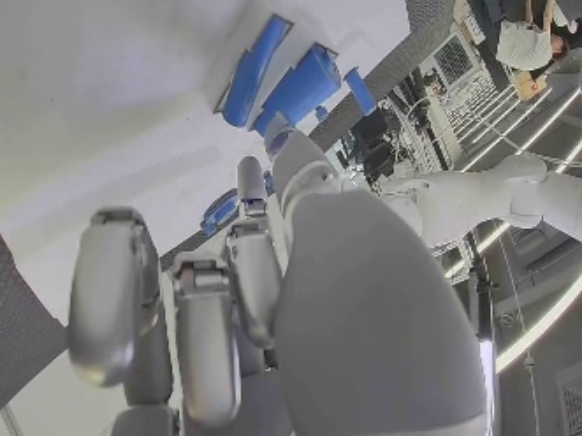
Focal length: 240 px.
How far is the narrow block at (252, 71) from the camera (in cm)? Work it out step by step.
True size ≈ 5.5 cm
Edges: (228, 123), (278, 16)
Apparent size = √((278 - 228)² + (123 - 16)²) = 118 px
Distance from the camera = focal length · true size / apparent size = 240 · 5.5 / 118 = 11.2 cm
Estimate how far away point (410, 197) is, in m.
0.379
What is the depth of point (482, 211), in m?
0.371
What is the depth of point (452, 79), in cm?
192.5
